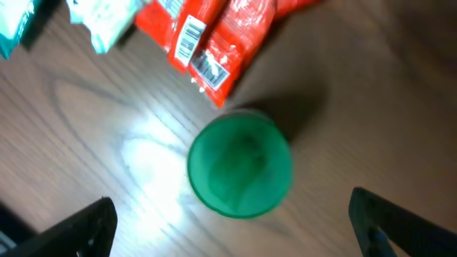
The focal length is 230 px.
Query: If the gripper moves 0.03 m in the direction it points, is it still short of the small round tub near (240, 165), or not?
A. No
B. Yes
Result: B. Yes
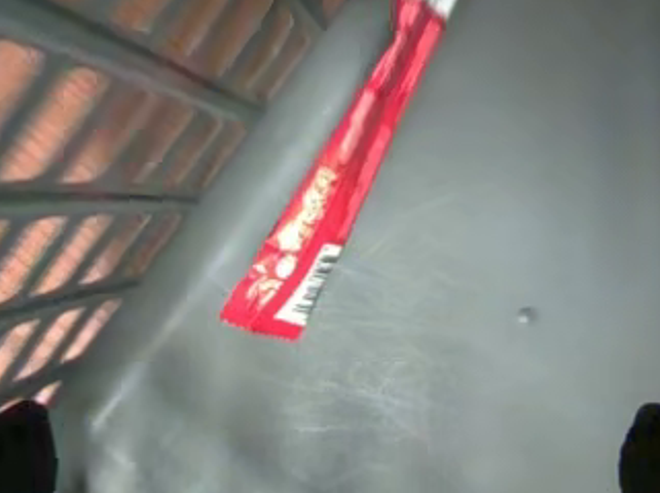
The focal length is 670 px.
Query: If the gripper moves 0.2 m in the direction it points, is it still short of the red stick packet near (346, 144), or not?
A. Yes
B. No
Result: B. No
